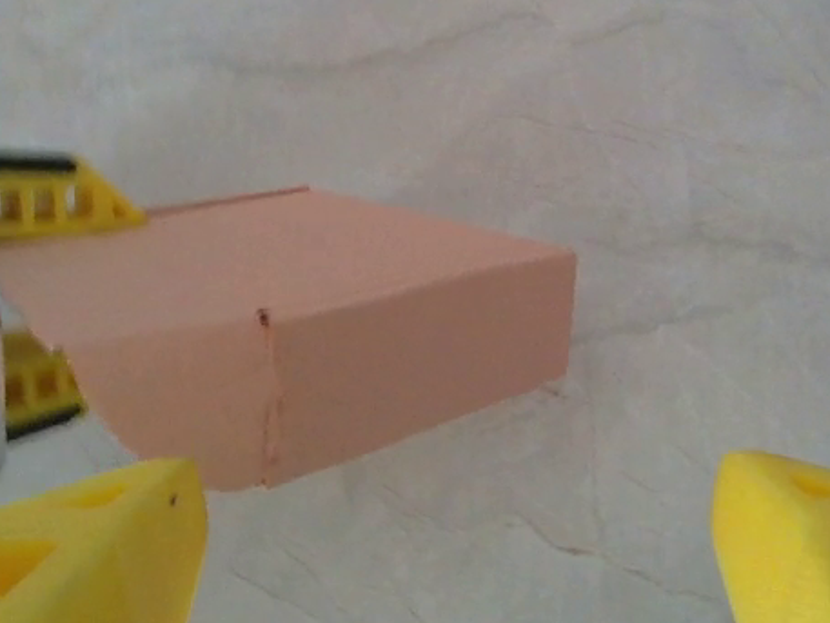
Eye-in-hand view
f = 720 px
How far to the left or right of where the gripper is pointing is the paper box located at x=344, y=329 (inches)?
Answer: 0.9 in left, approximately.
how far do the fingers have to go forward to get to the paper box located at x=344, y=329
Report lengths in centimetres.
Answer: 6.4 cm or so.
